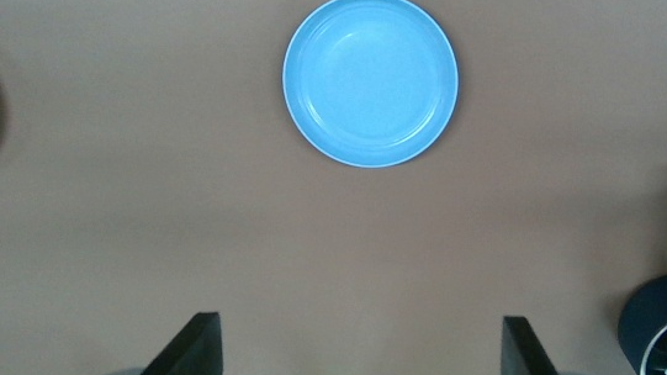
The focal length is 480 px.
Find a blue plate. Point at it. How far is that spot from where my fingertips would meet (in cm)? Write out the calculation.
Where the fingertips would meet: at (366, 327), depth ≈ 16.4 cm
Blue plate: at (371, 68), depth ≈ 55.2 cm
Forward = object depth - fingertip depth = 55.2 - 16.4 = 38.8 cm
Right of the fingertips ≈ -1.9 cm
Down from the fingertips ≈ -15.8 cm
Distance = sqrt(forward^2 + right^2 + down^2) = sqrt(38.8^2 + (-1.9)^2 + (-15.8)^2) = 41.9 cm
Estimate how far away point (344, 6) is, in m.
0.531
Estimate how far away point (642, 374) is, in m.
0.561
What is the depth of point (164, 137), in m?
0.591
